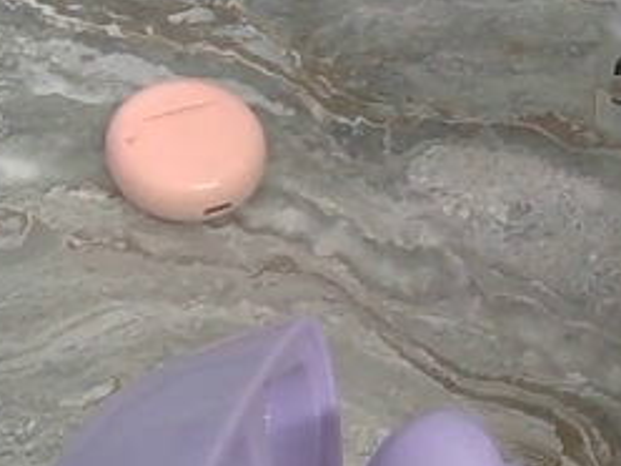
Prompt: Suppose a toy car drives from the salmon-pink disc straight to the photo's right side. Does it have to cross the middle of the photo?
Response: yes

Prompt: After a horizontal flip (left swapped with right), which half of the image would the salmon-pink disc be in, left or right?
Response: right

